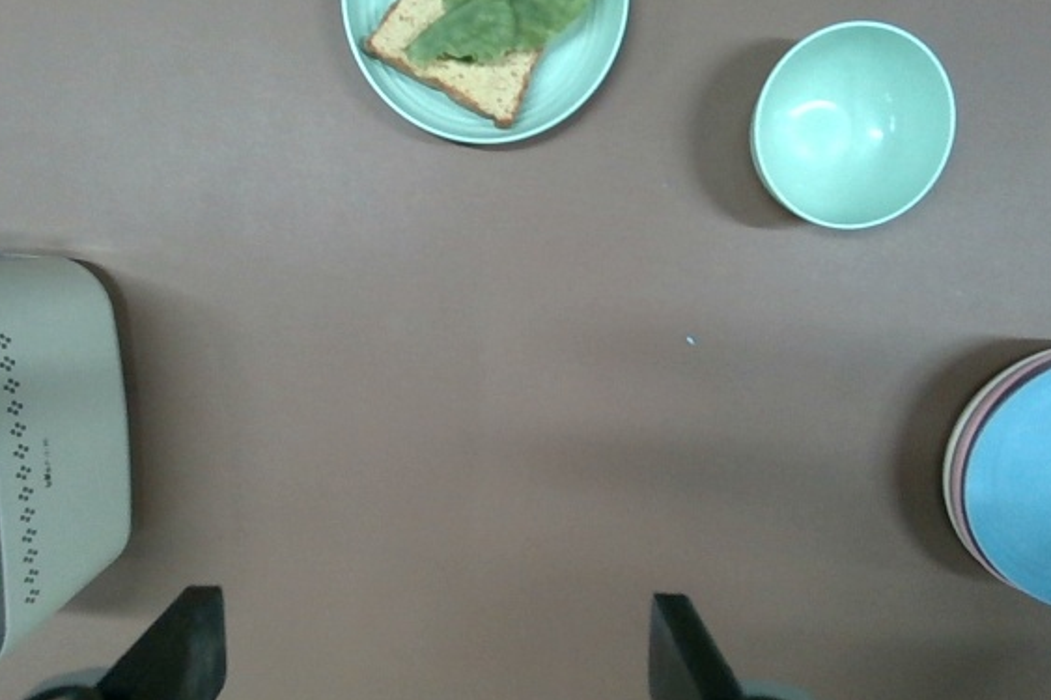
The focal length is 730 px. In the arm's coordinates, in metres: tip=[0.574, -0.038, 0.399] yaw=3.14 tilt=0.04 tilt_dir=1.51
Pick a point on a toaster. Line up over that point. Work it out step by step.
Toaster: pixel (2, 406)
Where the gripper would land: (472, 376)
Offset right in the picture ≈ -0.266 m
Offset up in the picture ≈ 0.010 m (measured in the arm's xy plane; from this camera angle, the point appears below the landing spot)
Picture right, in the arm's axes = (cos(yaw), sin(yaw)) = (cos(3.14), sin(3.14)) = (-1.000, 0.002)
Picture up, in the arm's axes = (-sin(yaw), cos(yaw)) = (-0.002, -1.000)
Move = offset right · picture right + offset up · picture up = -0.266 · (-1.000, 0.002) + 0.010 · (-0.002, -1.000) = (0.266, -0.011) m
Target = tip + move = (0.574, -0.038) + (0.266, -0.011) = (0.840, -0.049) m
Distance to move = √(0.266² + (-0.011)²) = 0.266 m
Lined up to begin with (within 0.02 m)? 0.266 ≥ 0.02, so no
